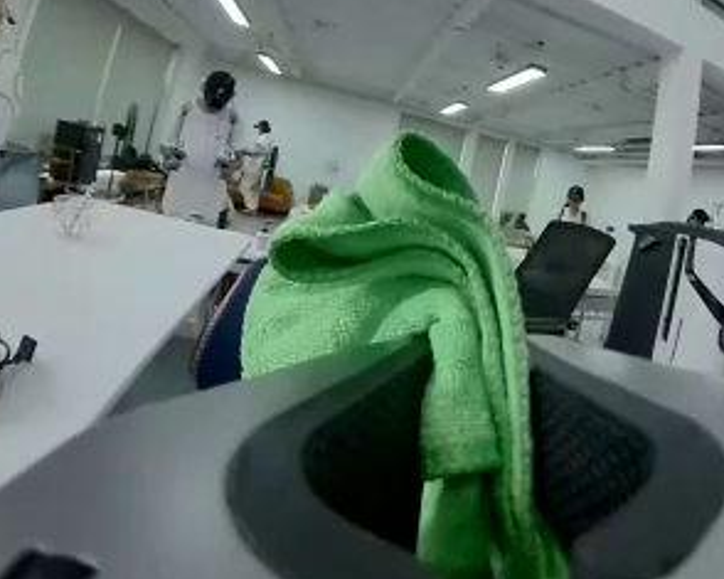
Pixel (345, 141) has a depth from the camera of 20 ft.
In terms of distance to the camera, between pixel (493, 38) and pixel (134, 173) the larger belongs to pixel (134, 173).
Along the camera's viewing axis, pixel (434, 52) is 12 ft out.
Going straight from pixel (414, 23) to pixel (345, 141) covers 10 ft.
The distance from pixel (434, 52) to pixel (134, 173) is 15 ft.
